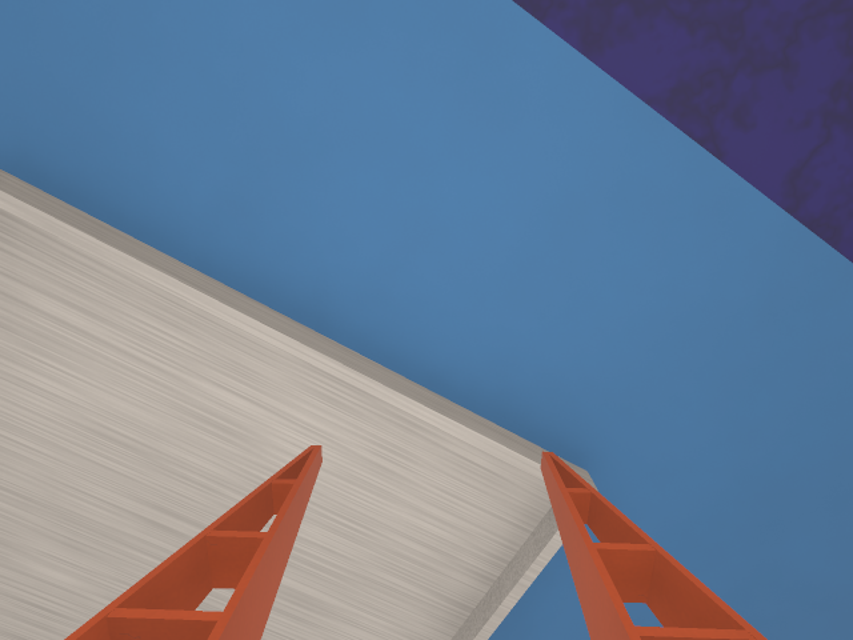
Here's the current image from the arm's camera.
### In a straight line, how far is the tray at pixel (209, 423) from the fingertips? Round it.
About 11 cm

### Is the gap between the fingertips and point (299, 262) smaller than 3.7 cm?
No

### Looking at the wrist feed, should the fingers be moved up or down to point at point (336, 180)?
Up

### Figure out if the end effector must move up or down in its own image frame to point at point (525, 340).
Up

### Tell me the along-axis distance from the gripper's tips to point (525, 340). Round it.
About 6 cm

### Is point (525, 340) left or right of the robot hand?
Right

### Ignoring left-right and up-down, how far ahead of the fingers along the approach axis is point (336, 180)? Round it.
About 5 cm

